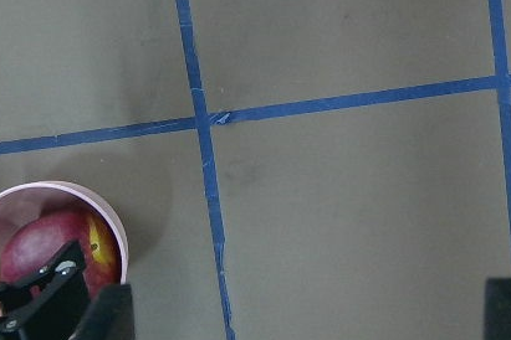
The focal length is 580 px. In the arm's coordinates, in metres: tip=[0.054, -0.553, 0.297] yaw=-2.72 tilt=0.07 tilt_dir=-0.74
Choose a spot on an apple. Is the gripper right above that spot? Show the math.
Apple: at (37, 241)
Spot straight below the gripper: (291, 144)
Error right in the picture ≈ -0.183 m
Error up in the picture ≈ -0.059 m
Picture right, in the arm's axes = (cos(yaw), sin(yaw)) = (cos(-2.72), sin(-2.72)) = (-0.912, -0.409)
Picture up, in the arm's axes = (-sin(yaw), cos(yaw)) = (0.409, -0.912)
Move = error right × picture right + error up × picture up = -0.183 × (-0.912, -0.409) + (-0.059) × (0.409, -0.912) = (0.143, 0.129) m
Goal = tip + move = (0.054, -0.553) + (0.143, 0.129) = (0.197, -0.424) m
Distance to move = √(0.143² + 0.129²) = 0.193 m
Lined up (within 0.02 m)? 0.193 ≥ 0.02, so no
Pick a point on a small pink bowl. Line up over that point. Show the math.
Small pink bowl: at (20, 204)
Spot straight below the gripper: (291, 144)
Error right in the picture ≈ -0.213 m
Error up in the picture ≈ -0.042 m
Picture right, in the arm's axes = (cos(yaw), sin(yaw)) = (cos(-2.72), sin(-2.72)) = (-0.912, -0.409)
Picture up, in the arm's axes = (-sin(yaw), cos(yaw)) = (0.409, -0.912)
Move = error right × picture right + error up × picture up = -0.213 × (-0.912, -0.409) + (-0.042) × (0.409, -0.912) = (0.177, 0.125) m
Goal = tip + move = (0.054, -0.553) + (0.177, 0.125) = (0.231, -0.428) m
Distance to move = √(0.177² + 0.125²) = 0.217 m
Already lined up (within 0.02 m)? 0.217 ≥ 0.02, so no
